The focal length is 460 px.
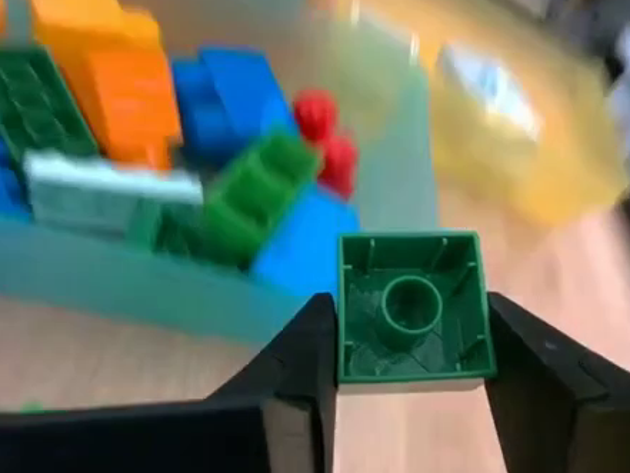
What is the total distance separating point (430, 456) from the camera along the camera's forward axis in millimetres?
215

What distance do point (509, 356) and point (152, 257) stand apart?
109mm

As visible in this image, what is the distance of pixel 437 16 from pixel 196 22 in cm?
25.8

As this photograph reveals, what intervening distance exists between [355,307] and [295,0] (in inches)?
8.32

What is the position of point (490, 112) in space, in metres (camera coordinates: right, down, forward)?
(0.118, -0.084, 0.301)

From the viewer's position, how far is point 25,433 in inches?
1.50

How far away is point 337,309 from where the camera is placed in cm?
9.6

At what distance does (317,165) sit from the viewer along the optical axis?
23.2 centimetres

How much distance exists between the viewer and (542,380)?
6.8cm

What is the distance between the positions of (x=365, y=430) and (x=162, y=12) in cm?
24.3

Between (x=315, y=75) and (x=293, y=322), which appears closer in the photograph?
(x=293, y=322)

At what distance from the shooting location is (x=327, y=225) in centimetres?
22.4

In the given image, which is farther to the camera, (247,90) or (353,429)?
(247,90)

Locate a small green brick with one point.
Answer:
[413,323]

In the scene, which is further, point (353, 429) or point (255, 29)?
point (255, 29)

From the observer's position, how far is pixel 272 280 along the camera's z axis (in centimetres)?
19.5

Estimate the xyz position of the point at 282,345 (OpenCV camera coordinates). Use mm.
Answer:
(-5, 18, 79)

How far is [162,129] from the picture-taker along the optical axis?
207mm
